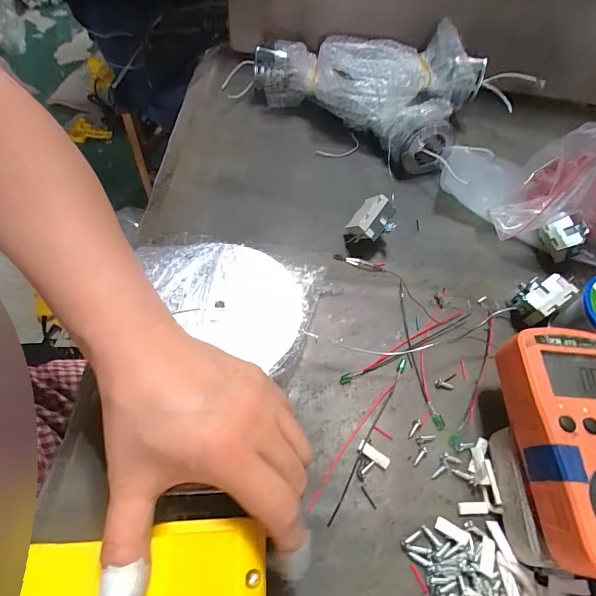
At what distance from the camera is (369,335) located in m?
0.296

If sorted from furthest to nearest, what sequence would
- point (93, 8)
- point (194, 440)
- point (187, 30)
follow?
1. point (93, 8)
2. point (187, 30)
3. point (194, 440)

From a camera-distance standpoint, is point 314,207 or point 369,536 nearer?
point 369,536

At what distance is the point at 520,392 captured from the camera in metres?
0.223

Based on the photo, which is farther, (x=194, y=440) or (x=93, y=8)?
(x=93, y=8)

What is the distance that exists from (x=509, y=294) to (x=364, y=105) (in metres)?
0.243

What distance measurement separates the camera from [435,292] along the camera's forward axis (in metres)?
0.320

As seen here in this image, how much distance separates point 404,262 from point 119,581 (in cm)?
29.2

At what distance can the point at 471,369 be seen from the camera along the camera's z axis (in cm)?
28.7

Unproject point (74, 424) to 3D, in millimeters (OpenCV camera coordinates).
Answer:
(-145, 82, 241)

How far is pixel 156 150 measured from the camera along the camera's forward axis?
113.0 cm

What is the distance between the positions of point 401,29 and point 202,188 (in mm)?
479

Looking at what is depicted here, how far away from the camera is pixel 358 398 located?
0.268 m

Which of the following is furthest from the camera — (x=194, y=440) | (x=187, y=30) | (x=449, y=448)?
(x=187, y=30)

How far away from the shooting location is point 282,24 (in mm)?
518

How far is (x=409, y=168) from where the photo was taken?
15.95 inches

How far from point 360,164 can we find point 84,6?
2.642 ft

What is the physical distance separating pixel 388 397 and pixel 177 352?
156 millimetres

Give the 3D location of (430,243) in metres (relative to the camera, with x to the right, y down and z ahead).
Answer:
(0.127, -0.052, 0.354)

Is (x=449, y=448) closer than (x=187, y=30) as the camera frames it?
Yes

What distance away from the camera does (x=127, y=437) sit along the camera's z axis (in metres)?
0.171

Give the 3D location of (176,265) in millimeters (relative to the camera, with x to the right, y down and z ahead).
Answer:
(-91, -24, 279)

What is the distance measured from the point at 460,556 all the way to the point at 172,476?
17.5cm
